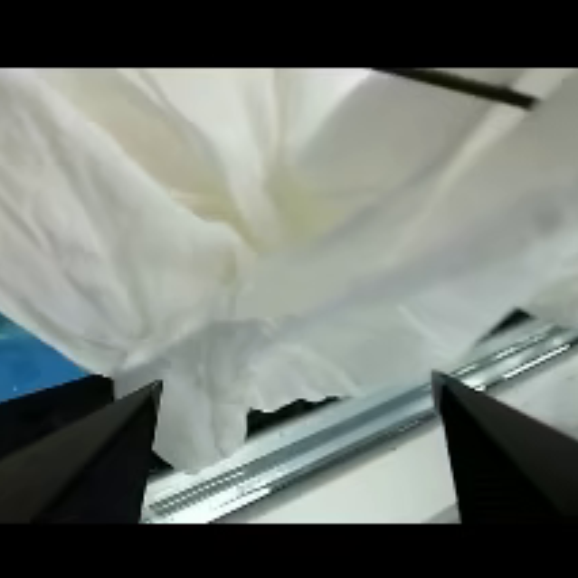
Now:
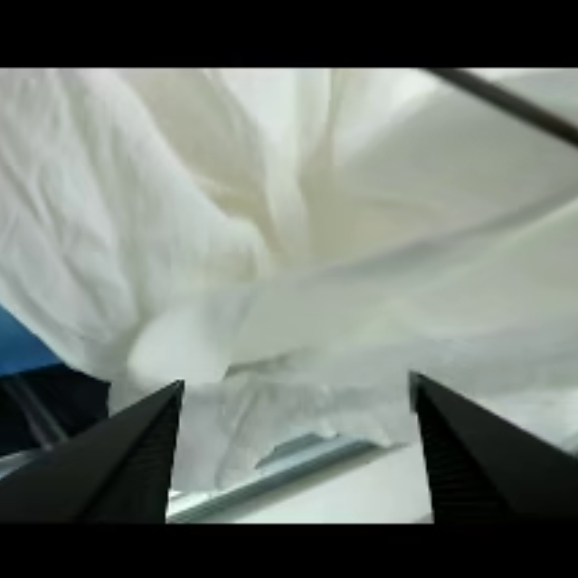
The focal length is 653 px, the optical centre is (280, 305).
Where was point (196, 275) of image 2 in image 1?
[183, 276]
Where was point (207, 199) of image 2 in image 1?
[182, 207]
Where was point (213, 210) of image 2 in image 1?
[188, 215]
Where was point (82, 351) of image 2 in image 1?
[94, 355]
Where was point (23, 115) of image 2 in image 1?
[14, 156]
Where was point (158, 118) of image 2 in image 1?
[130, 143]
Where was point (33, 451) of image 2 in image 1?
hidden
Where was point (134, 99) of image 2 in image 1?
[106, 129]
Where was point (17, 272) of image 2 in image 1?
[26, 293]
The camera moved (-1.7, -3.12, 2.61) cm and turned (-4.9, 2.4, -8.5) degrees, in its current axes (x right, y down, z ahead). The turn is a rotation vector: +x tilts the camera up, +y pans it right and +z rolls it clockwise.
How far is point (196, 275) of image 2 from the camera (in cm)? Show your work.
Same point in image 1: (183, 276)
Lens distortion: small
With the camera's turn undone = (183, 276) rotated by (4.9, -2.4, 8.5) degrees = (164, 203)
Shift in y = 203 − 275 = -72 px
Pixels from centre = 203 − 305 = -102 px
Depth = (focal length × move down − pixels from centre × move ahead) ÷ shift = (653 × (-3.12) − (-102) × 2.61) ÷ (-72) = (-2037.36 − (-266.22)) ÷ (-72) = -1771.14 ÷ (-72) = 24.6 cm
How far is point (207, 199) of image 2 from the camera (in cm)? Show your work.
Same point in image 1: (182, 207)
Lens distortion: small
With the camera's turn undone = (182, 207) rotated by (4.9, -2.4, 8.5) degrees = (172, 132)
Shift in y = 132 − 199 = -67 px
Pixels from centre = 132 − 305 = -173 px
Depth = (focal length × move down − pixels from centre × move ahead) ÷ shift = (653 × (-3.12) − (-173) × 2.61) ÷ (-67) = (-2037.36 − (-451.53)) ÷ (-67) = -1585.83 ÷ (-67) = 23.7 cm
